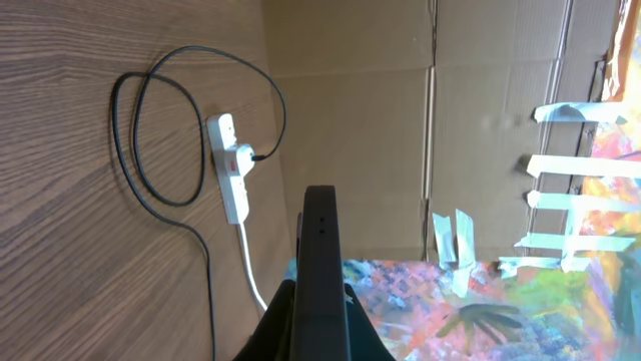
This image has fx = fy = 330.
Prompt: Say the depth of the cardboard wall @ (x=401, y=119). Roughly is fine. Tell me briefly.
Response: About 90 centimetres from the camera.

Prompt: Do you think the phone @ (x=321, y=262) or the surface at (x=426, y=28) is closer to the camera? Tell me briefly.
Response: the phone @ (x=321, y=262)

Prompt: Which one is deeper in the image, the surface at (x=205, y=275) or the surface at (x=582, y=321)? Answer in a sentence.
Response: The surface at (x=582, y=321) is farther.

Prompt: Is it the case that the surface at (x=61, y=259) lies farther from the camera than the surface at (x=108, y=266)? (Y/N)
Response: N

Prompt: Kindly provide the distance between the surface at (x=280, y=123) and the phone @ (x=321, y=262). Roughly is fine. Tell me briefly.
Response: Somewhere around 88 centimetres.

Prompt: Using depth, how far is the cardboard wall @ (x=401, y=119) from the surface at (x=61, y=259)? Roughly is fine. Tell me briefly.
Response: Just about 80 centimetres.

